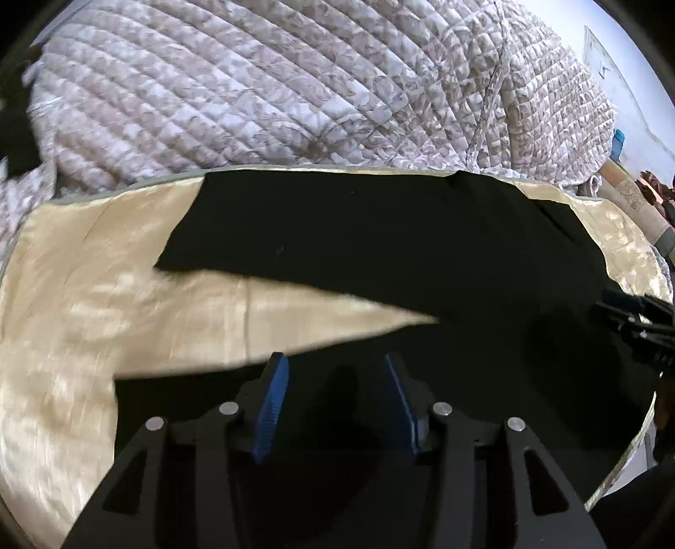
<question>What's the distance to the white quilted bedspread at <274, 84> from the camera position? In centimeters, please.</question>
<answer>26.4 centimeters</answer>
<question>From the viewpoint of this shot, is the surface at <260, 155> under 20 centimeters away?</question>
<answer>no</answer>
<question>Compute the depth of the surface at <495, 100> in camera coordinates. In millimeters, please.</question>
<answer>295 millimeters</answer>
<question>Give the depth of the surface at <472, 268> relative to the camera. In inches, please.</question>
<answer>7.9 inches</answer>
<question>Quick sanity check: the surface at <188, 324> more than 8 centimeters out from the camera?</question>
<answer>yes</answer>
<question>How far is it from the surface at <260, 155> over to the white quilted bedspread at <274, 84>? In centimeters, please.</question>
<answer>10.7 centimeters</answer>
